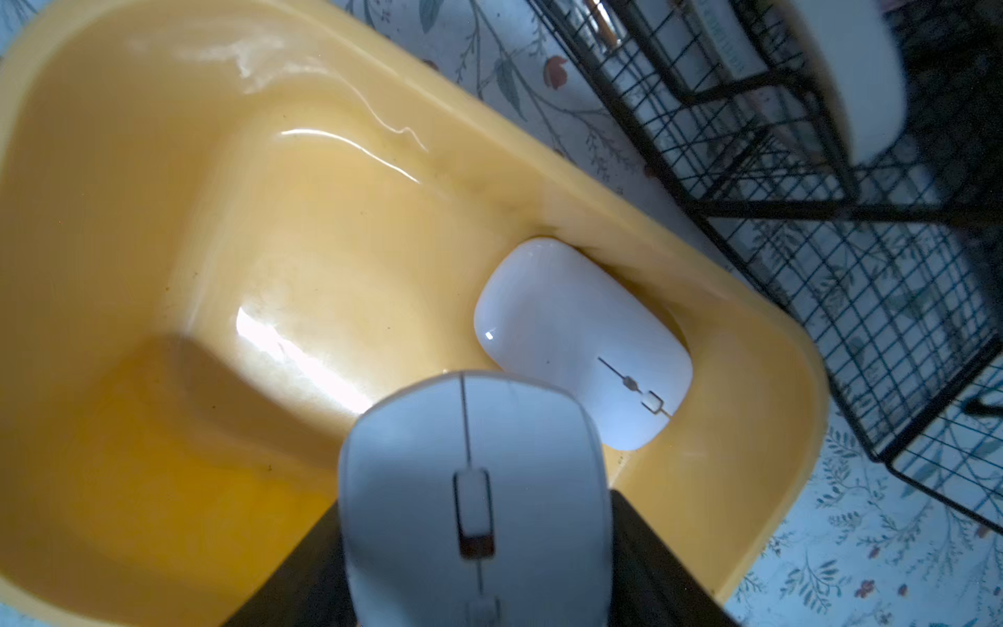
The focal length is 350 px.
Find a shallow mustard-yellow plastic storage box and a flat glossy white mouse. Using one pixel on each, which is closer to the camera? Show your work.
Shallow mustard-yellow plastic storage box: pixel (162, 272), depth ≈ 12.7 cm
Flat glossy white mouse: pixel (580, 343), depth ≈ 15.0 cm
Comparison: 12.7 < 15.0
Closer: shallow mustard-yellow plastic storage box
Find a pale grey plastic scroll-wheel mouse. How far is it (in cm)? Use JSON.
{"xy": [473, 488], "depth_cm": 6.8}
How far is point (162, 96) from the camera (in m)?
0.10
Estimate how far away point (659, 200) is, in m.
0.16
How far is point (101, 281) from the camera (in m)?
0.12
